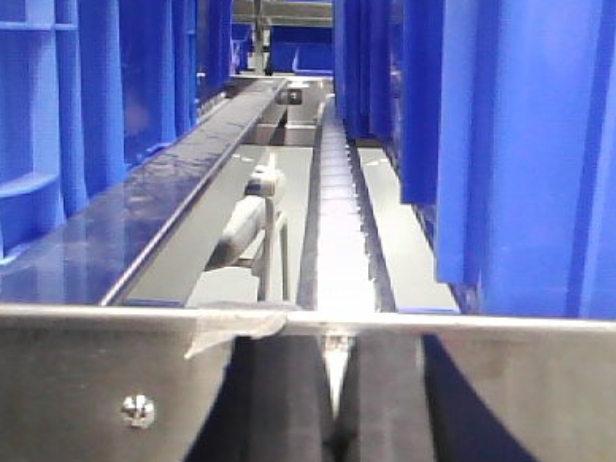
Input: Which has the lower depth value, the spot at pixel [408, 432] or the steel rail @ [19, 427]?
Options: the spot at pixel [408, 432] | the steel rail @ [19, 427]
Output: the spot at pixel [408, 432]
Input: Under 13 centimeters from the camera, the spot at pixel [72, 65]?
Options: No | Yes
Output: No
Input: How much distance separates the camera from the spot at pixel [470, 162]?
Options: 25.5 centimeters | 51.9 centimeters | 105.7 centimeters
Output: 25.5 centimeters
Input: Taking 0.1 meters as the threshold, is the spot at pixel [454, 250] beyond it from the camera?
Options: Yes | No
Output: Yes
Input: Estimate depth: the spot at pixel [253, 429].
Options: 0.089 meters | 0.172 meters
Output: 0.089 meters
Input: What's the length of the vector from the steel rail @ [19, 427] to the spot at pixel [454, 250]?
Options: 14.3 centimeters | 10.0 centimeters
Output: 14.3 centimeters
